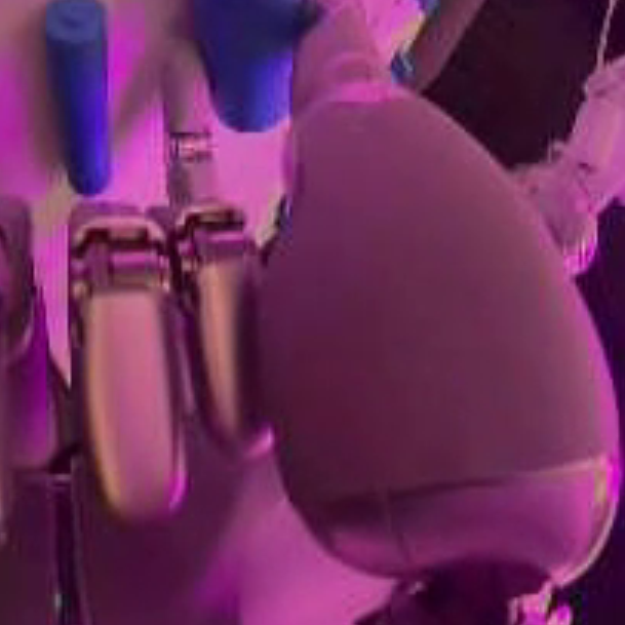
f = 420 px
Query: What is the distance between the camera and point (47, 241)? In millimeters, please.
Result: 131mm
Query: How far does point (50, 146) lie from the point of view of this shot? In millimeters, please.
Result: 103mm
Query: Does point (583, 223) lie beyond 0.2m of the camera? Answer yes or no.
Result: yes
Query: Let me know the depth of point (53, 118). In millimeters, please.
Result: 96mm
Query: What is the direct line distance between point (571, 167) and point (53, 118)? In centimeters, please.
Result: 37.1cm
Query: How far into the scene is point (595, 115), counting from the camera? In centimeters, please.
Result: 30.0cm
